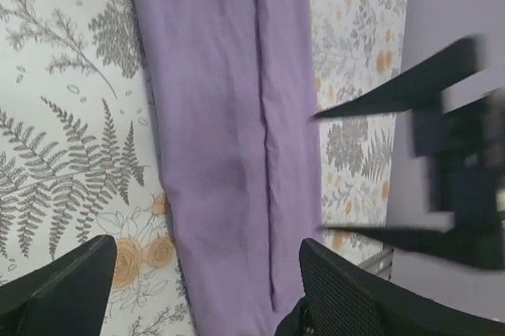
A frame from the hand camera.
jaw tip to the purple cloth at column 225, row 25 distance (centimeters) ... 25.8
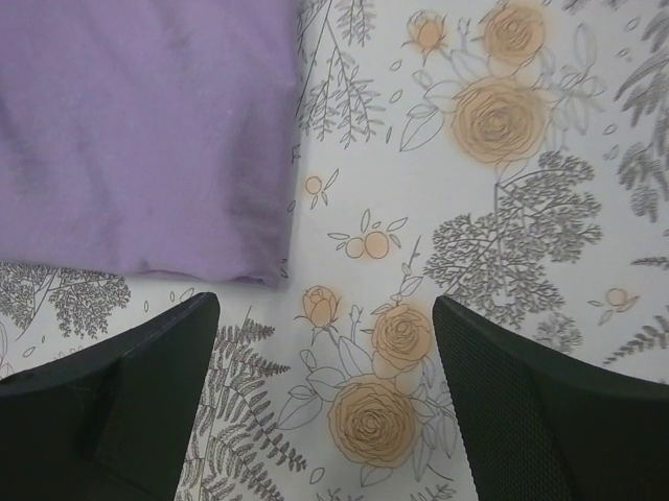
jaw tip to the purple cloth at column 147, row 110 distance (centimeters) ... 12.8
